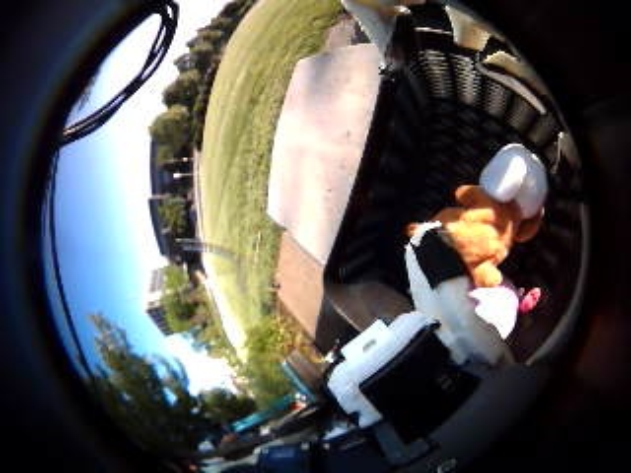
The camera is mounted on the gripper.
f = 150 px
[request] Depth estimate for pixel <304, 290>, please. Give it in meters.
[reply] 1.495
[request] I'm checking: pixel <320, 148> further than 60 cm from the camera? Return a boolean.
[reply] False
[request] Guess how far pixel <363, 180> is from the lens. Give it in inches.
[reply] 5.7
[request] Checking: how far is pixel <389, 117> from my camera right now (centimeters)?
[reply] 11.7
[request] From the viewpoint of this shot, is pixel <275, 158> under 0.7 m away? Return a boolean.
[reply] True
